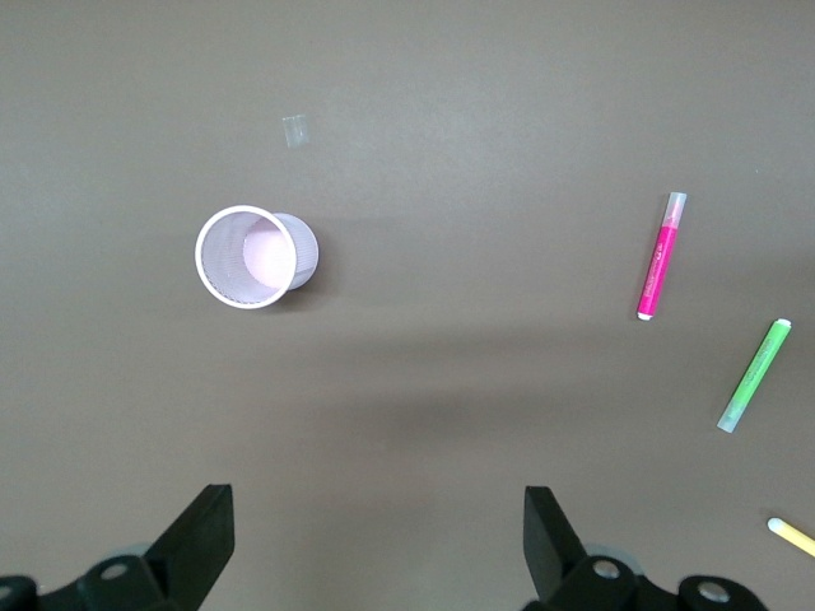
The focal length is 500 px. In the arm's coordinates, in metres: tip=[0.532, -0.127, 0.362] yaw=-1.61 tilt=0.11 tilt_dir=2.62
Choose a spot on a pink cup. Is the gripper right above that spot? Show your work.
Pink cup: pixel (256, 256)
Where the gripper would land: (420, 303)
Offset right in the picture ~ -0.163 m
Offset up in the picture ~ 0.055 m
Picture right, in the arm's axes = (cos(yaw), sin(yaw)) = (cos(-1.61), sin(-1.61)) = (-0.039, -0.999)
Picture up, in the arm's axes = (-sin(yaw), cos(yaw)) = (0.999, -0.039)
Move = offset right * picture right + offset up * picture up = -0.163 * (-0.039, -0.999) + 0.055 * (0.999, -0.039) = (0.061, 0.161) m
New position = tip + move = (0.532, -0.127) + (0.061, 0.161) = (0.593, 0.034) m
Length of the move = sqrt(0.061**2 + 0.161**2) = 0.172 m
Lined up (within 0.02 m)? 0.172 >= 0.02, so no
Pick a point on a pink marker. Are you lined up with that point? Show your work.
Pink marker: pixel (661, 256)
Where the gripper would land: (420, 303)
Offset right in the picture ~ 0.244 m
Offset up in the picture ~ 0.048 m
Picture right, in the arm's axes = (cos(yaw), sin(yaw)) = (cos(-1.61), sin(-1.61)) = (-0.039, -0.999)
Picture up, in the arm's axes = (-sin(yaw), cos(yaw)) = (0.999, -0.039)
Move = offset right * picture right + offset up * picture up = 0.244 * (-0.039, -0.999) + 0.048 * (0.999, -0.039) = (0.038, -0.246) m
New position = tip + move = (0.532, -0.127) + (0.038, -0.246) = (0.570, -0.373) m
Length of the move = sqrt(0.038**2 + (-0.246)**2) = 0.249 m
Lined up (within 0.02 m)? 0.249 >= 0.02, so no
